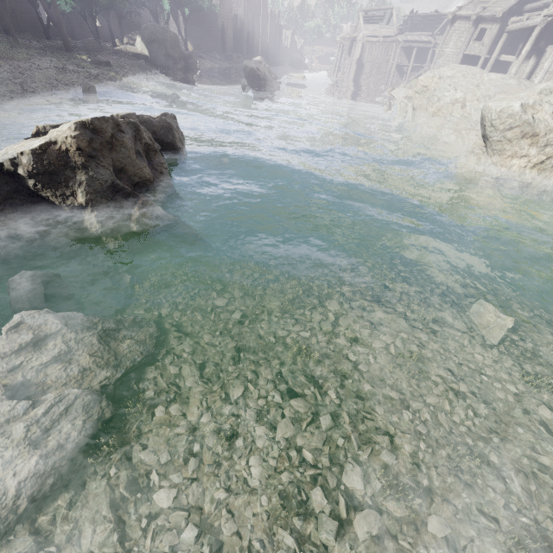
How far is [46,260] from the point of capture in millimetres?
5113

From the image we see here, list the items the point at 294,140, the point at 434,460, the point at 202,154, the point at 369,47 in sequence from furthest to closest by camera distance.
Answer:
1. the point at 369,47
2. the point at 294,140
3. the point at 202,154
4. the point at 434,460

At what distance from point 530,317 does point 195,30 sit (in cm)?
6204

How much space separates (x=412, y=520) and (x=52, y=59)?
86.4 ft

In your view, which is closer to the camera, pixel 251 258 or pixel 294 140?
pixel 251 258

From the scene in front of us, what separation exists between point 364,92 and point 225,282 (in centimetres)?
4385

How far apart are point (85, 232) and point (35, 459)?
12.1 feet

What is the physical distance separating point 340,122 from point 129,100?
15.4 m

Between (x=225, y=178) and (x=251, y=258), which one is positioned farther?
(x=225, y=178)

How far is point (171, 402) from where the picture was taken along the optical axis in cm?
361

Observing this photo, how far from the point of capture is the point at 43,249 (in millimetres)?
4965

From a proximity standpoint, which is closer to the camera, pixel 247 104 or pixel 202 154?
pixel 202 154

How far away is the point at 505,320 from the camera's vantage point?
15.2 feet

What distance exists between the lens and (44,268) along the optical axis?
5160 millimetres

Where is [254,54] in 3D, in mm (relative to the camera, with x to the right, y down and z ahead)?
(-4771, -48181, 59875)

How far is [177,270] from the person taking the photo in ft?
18.8

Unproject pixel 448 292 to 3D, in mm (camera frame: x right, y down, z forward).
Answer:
(3475, 322, 5574)

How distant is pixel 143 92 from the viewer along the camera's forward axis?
17203 millimetres

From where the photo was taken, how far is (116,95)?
49.2ft

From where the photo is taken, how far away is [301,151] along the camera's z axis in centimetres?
1313

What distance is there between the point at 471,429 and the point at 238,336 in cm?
335

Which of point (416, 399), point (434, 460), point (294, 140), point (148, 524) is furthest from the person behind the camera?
point (294, 140)

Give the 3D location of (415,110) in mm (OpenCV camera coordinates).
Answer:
(10047, -12050, 20031)
